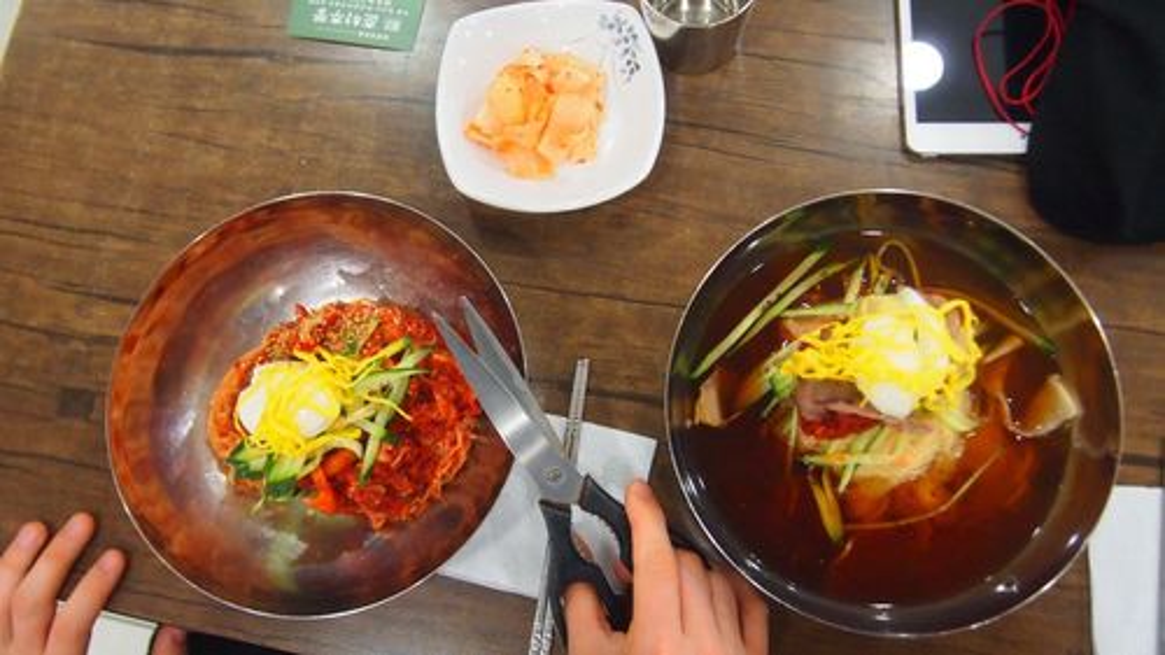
- Tell me how long the shredded yellow egg garnish at 895,353 is, end to end. I need it in centimeters.
- It measures roughly 8.9 centimetres.
- What's the actual width across the metal bowl with broth at 984,513? I need it in centimeters.
- 21.2 centimetres wide.
- Estimate the stainless steel bowl at 1040,304's real width, not how big it looks in the image. I need it in centimeters.
- Approximately 21.5 centimetres.
- depth of the scissors
I need it in centimeters.
- Roughly 55.2 centimetres from the viewpoint.
- What's the camera depth reading for the shredded yellow egg garnish at 895,353? I need it in centimeters.
- I'd estimate 53.6 centimetres.
